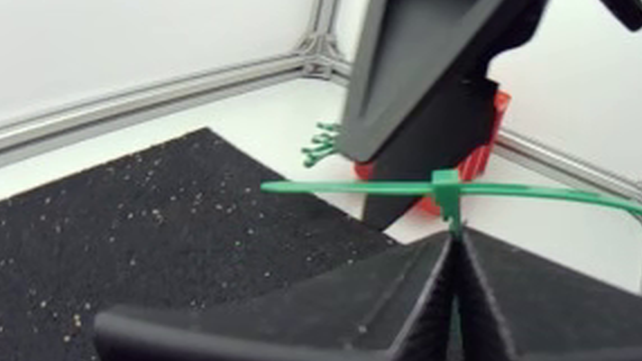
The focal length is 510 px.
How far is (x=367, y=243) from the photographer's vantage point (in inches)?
21.43

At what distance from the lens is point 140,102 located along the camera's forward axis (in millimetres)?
692

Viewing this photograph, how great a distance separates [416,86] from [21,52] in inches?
22.66

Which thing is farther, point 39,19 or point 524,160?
point 524,160

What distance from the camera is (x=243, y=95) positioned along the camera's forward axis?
0.848 metres

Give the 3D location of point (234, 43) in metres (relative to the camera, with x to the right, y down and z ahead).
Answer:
(-0.154, -0.226, 0.844)

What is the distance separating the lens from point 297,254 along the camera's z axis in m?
0.509

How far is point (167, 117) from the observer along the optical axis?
0.731 m

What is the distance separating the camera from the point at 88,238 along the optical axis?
0.464m

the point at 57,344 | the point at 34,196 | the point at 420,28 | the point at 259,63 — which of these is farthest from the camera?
the point at 259,63

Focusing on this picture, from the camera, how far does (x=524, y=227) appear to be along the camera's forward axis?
63.2 cm

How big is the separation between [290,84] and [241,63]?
110 millimetres

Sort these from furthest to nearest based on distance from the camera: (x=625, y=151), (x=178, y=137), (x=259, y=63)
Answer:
(x=259, y=63) → (x=625, y=151) → (x=178, y=137)

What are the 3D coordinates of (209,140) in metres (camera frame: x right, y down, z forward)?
(-0.150, -0.050, 0.672)

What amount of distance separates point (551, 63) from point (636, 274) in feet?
1.236

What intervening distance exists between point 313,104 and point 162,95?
0.268 metres

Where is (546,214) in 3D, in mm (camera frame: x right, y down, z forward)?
(314, 54, 669)

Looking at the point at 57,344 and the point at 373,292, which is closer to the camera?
the point at 373,292

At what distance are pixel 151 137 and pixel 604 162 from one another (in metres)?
0.704

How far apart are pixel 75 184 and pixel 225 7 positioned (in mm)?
402

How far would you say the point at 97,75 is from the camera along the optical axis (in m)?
0.660

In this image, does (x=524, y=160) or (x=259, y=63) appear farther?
(x=259, y=63)

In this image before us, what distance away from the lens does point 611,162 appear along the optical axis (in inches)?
29.12
